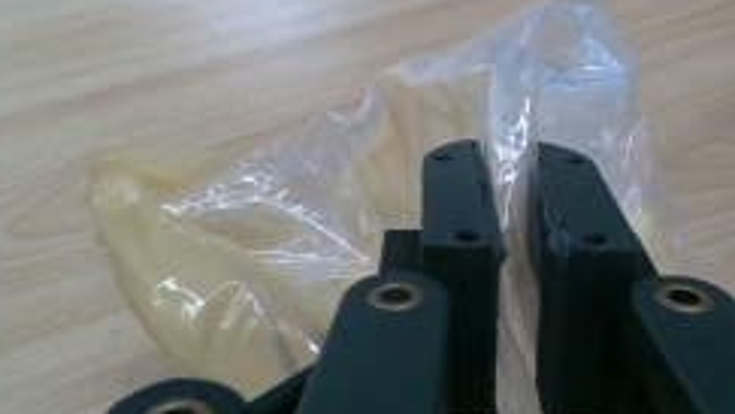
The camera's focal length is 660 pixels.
* **estimated depth of the spot at x=264, y=13:** 244 mm.
* **farther target (the spot at x=164, y=237, the spot at x=149, y=134):** The spot at x=149, y=134.
* **line length the spot at x=264, y=13 to the spot at x=149, y=261:** 109 mm.
* **camera depth of the spot at x=149, y=261:** 176 mm.
* **the spot at x=128, y=358 → the spot at x=149, y=134 length:** 72 mm.
* **the spot at x=113, y=324 depth:** 175 mm.
* **Euclidean the spot at x=1, y=258–the spot at x=164, y=237:** 45 mm.
